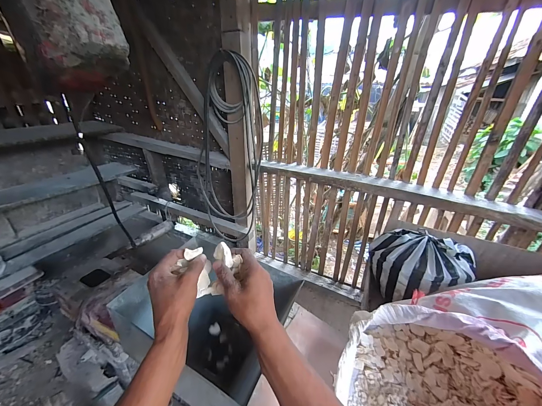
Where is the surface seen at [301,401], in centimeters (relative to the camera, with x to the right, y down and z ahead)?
(3.6, 23.8, 27.7)

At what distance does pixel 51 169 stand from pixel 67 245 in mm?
529

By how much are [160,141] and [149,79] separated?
315mm

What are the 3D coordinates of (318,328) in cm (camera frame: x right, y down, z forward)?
(12.4, 32.7, 60.1)

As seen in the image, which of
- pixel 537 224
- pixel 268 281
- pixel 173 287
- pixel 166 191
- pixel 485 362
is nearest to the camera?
pixel 173 287

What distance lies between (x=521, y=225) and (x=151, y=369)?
109.1 cm

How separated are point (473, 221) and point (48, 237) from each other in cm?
232.3

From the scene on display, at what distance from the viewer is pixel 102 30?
42.4 cm

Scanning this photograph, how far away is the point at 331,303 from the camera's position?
1.250m

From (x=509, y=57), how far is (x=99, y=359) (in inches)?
70.13

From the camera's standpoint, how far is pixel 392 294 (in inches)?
27.90

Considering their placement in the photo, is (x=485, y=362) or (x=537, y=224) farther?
(x=537, y=224)

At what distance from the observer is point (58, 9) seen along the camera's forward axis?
1.302 feet

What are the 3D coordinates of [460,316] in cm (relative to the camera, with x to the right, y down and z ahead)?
(38.1, 22.9, 46.3)

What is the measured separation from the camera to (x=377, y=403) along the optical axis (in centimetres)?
48.0

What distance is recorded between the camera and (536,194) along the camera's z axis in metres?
0.739

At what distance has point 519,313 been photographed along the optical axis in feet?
1.481

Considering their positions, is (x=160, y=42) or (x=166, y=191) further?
(x=166, y=191)

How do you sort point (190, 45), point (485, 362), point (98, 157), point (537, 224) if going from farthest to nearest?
point (98, 157), point (190, 45), point (537, 224), point (485, 362)

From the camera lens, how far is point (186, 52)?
3.385ft

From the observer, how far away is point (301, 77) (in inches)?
35.54

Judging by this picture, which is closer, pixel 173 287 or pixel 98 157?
pixel 173 287

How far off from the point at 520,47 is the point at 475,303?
2.293ft
